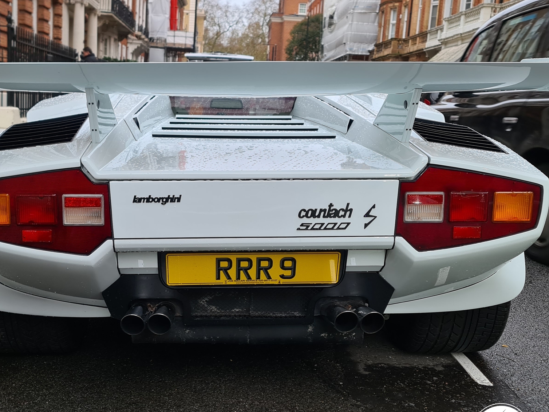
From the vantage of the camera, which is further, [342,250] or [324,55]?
[324,55]

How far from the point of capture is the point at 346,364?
2649mm

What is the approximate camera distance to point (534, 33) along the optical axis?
4.86 meters

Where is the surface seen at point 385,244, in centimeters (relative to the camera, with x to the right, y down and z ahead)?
(36, 12, 202)

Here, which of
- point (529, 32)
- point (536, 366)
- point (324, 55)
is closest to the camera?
point (536, 366)

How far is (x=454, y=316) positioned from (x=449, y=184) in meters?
0.75

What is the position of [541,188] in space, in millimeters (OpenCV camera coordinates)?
(904, -58, 2163)

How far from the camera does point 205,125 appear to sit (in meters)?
2.73

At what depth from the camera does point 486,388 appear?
2494 millimetres

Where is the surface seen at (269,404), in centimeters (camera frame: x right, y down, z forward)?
(-2, 73, 228)

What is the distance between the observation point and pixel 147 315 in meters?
2.02

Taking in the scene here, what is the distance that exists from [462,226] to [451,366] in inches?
33.0

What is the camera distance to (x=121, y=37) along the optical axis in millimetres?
37030

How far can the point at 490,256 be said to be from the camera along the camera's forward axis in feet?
7.11

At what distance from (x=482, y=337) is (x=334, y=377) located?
650 millimetres

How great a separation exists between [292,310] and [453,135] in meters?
0.97

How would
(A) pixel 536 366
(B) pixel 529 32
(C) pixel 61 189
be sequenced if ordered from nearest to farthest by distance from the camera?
(C) pixel 61 189 → (A) pixel 536 366 → (B) pixel 529 32

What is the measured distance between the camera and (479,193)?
6.90 ft

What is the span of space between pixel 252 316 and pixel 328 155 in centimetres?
63

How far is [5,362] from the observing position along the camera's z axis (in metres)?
2.51

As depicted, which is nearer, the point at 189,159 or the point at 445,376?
the point at 189,159

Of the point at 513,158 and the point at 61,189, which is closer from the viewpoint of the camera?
the point at 61,189

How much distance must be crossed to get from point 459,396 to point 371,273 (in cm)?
70
